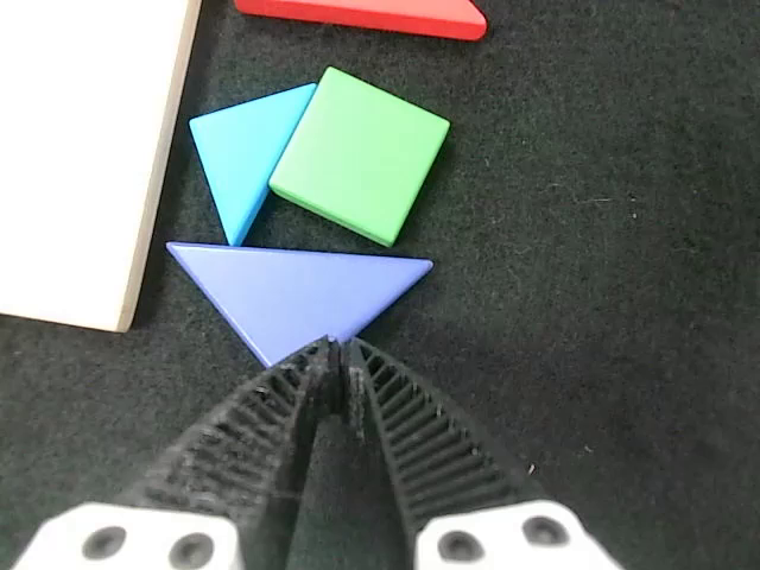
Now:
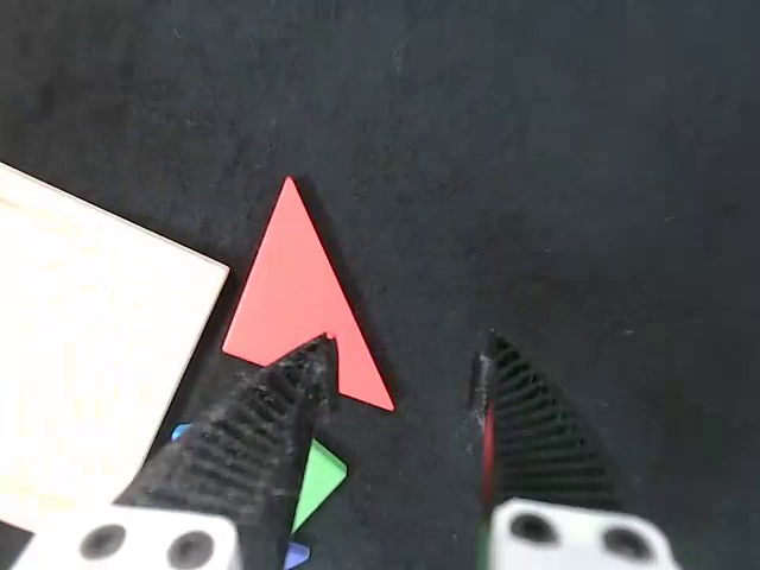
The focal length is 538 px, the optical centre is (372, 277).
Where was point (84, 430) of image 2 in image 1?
[69, 168]
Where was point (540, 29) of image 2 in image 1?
out of view
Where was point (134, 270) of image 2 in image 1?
out of view
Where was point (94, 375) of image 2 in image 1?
[69, 92]
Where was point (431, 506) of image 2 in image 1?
[592, 174]
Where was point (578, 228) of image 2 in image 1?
out of view
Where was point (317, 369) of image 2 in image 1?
on the gripper
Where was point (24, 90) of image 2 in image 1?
out of view
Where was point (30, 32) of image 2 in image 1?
out of view
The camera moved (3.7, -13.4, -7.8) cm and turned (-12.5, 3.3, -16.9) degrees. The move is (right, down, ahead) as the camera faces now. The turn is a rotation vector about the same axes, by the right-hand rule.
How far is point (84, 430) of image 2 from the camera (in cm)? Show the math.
In image 1: (69, 168)
Lens distortion: small
With the camera's turn undone = (69, 168) rotated by (12.5, -3.3, 16.9) degrees = (66, -70)
Shift in y = -70 - 430 = -500 px
Pixels from centre = -70 - 277 = -347 px
Depth = (focal length * move down - pixels from centre * move ahead) / shift = (538 * (-13.4) - (-347) * (-7.8)) / (-500) = (-7209.2 - 2706.6) / (-500) = -9915.8 / (-500) = 19.8 cm
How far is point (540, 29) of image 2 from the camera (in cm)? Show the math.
In image 1: out of view, so can't triangulate
Estimated depth ≈ 20.2 cm
